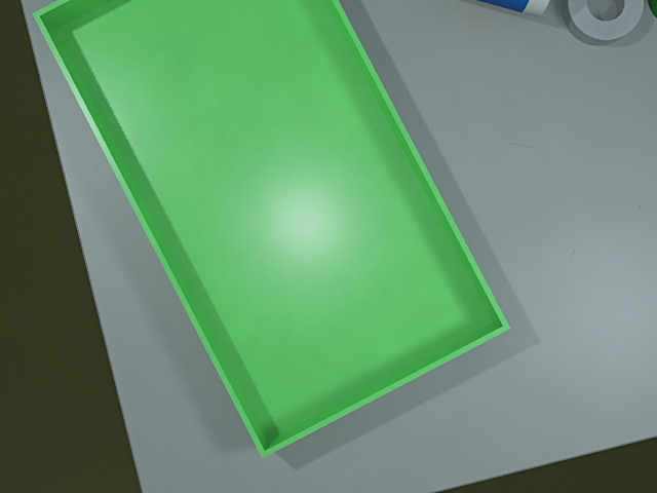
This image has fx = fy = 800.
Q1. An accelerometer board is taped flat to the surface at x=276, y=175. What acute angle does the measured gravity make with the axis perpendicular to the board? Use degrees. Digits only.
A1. 0

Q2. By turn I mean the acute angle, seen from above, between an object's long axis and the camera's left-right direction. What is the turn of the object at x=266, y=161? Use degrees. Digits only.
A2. 62

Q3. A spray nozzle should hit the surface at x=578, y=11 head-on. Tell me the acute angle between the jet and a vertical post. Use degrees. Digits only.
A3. 0

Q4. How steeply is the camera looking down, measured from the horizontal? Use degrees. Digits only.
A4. 89

